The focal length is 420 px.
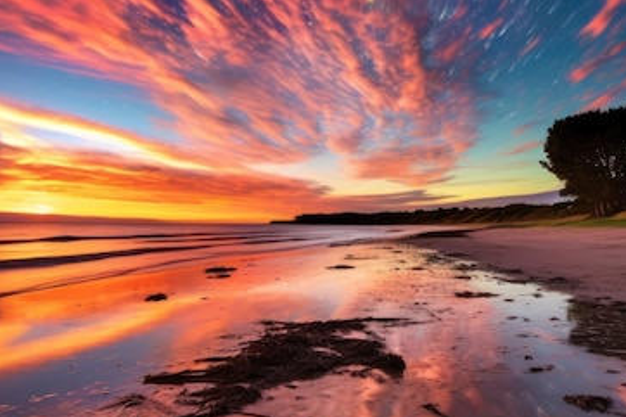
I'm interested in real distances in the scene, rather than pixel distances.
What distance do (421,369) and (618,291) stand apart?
781 cm

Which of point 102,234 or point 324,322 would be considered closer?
point 324,322

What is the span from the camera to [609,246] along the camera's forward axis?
24.5 metres

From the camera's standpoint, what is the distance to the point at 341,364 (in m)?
5.90

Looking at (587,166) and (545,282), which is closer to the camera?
(545,282)

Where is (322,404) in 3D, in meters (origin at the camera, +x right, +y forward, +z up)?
(0.05, 4.61, -2.06)

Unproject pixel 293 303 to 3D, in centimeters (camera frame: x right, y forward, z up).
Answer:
(-62, 1091, -243)

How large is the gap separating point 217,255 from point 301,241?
75.7 feet

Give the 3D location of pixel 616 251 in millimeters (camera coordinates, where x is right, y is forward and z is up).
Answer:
(13749, 21509, -1925)

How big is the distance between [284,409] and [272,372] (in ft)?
3.68

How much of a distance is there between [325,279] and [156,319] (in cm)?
739

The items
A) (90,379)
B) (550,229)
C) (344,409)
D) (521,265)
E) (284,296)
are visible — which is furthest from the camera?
(550,229)

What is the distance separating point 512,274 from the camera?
15.5m

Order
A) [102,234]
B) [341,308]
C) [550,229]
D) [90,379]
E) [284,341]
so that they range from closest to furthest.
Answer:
[90,379] → [284,341] → [341,308] → [550,229] → [102,234]

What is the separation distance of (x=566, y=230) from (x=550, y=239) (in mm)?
9767

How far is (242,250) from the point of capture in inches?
1488

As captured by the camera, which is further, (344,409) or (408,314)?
(408,314)

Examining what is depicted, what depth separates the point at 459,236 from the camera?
161 feet

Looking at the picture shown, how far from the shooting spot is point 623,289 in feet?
36.9

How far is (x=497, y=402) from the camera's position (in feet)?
15.2

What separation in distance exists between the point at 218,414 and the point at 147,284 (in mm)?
12354

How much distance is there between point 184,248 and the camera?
41.0 m

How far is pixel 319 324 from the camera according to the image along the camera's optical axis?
829cm
